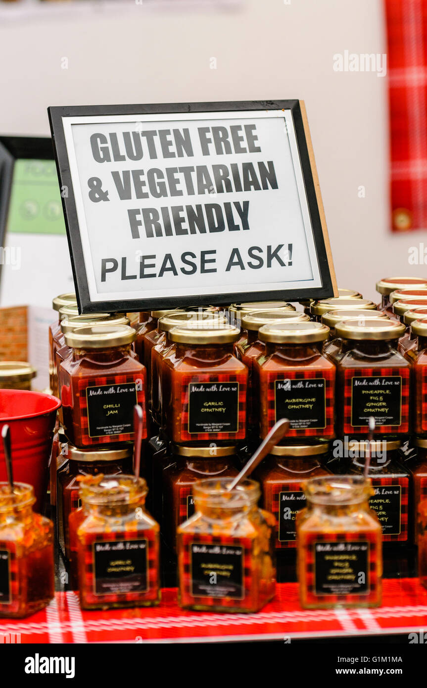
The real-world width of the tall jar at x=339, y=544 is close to 6.4 centimeters.
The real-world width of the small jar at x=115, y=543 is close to 6.8 centimeters.
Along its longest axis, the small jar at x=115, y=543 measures 10.0 centimeters.
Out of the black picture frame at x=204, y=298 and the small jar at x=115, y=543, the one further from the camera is the black picture frame.
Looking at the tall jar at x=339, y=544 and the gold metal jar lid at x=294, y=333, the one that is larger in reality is the tall jar.
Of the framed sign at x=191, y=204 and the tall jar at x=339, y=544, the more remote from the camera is the framed sign.
